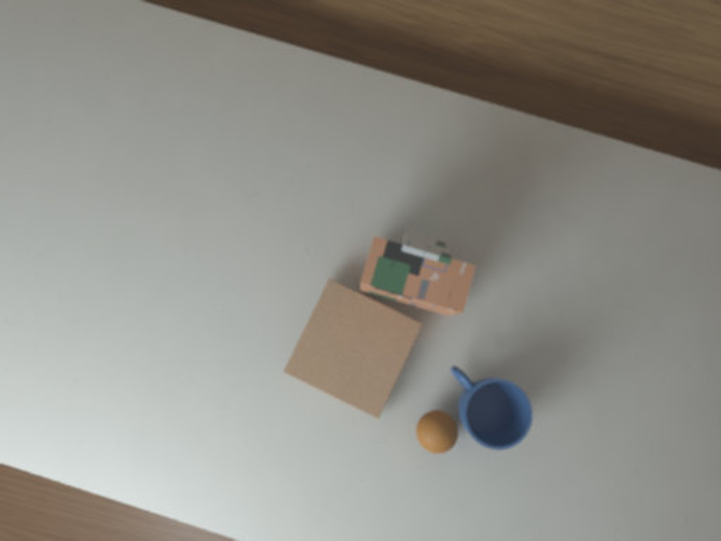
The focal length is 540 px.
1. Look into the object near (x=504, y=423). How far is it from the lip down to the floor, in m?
0.065 m
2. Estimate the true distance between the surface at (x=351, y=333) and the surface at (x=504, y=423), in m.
0.249 m
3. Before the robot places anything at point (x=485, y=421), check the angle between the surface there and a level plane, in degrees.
0°
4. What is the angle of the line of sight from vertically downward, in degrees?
7°
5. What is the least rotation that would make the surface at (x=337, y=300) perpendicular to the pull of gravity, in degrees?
0°
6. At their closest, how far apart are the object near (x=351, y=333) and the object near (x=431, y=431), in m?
0.051 m
